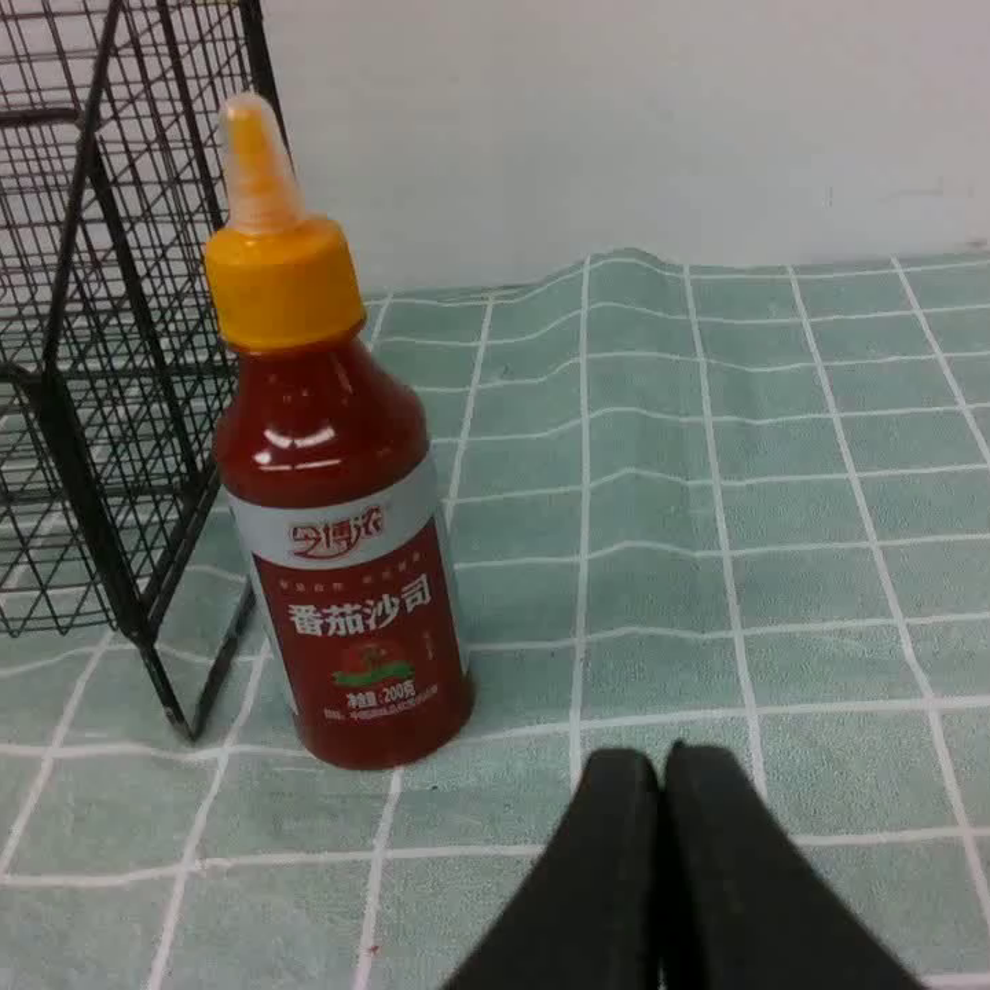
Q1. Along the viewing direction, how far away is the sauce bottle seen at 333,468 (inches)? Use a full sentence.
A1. The sauce bottle seen at 333,468 sits 11.3 inches from the camera.

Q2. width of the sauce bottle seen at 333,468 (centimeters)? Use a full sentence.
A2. The sauce bottle seen at 333,468 measures 4.9 centimeters across.

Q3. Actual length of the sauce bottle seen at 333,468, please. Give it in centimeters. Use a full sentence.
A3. Measured end to end, the sauce bottle seen at 333,468 is approximately 17.1 centimeters.

